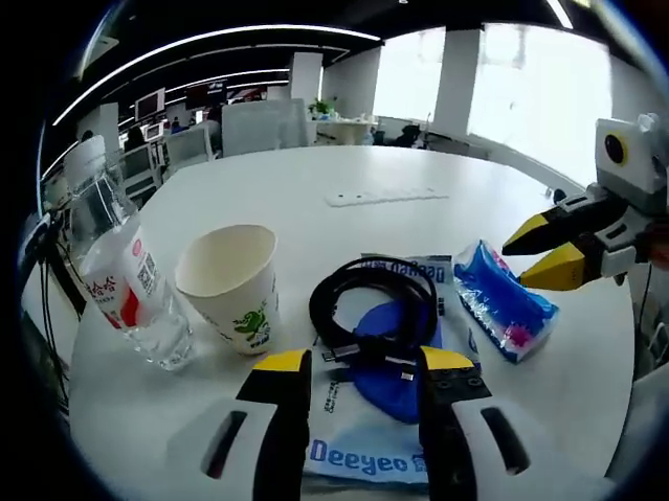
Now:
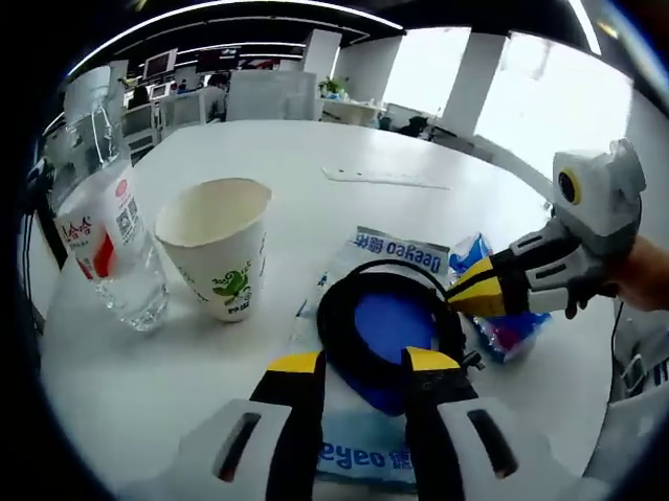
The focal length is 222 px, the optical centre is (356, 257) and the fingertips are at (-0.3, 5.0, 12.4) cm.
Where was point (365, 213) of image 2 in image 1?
[367, 236]
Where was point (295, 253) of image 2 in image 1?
[306, 285]
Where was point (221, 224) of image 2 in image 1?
[234, 271]
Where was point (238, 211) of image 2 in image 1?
[248, 258]
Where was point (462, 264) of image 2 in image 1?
[466, 272]
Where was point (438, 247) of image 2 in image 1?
[440, 257]
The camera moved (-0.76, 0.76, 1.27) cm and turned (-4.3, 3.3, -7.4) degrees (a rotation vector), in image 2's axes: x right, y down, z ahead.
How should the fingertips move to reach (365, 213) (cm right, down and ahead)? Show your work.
In image 1: (367, 236)
Lens distortion: small
With the camera's turn undone = (367, 236) rotated by (4.3, -3.3, 7.4) degrees = (358, 220)
Disparity in x = 358 - 365 = -7 px, too small to triangulate
Depth ~ 28.6 cm
Right of the camera = (x - centre x) * depth / focal length = (365 - 356) * 28.6 / 222 = 1.2 cm
Down from the camera = (y - centre y) * depth / focal length = (213 - 257) * 28.6 / 222 = -5.7 cm
Offset = (right, down, depth) - fingertips = (1.2, -5.7, 28.6) - (-0.3, 5.0, 12.4) = (1.5, -10.7, 16.2) cm
Would the fingertips close on that exact spot? no
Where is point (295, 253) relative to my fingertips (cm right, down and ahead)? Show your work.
In image 1: (306, 285)
Lens distortion: small
With the camera's turn undone = (306, 285) rotated by (4.3, -3.3, 7.4) degrees = (291, 261)
Disparity in y = 261 - 253 = 8 px, too small to triangulate
Depth ~ 20.5 cm
Right of the camera = (x - centre x) * depth / focal length = (295 - 356) * 20.5 / 222 = -5.6 cm
Down from the camera = (y - centre y) * depth / focal length = (253 - 257) * 20.5 / 222 = -0.4 cm
Offset = (right, down, depth) - fingertips = (-5.6, -0.4, 20.5) - (-0.3, 5.0, 12.4) = (-5.3, -5.4, 8.1) cm
Would the fingertips close on that exact spot? no
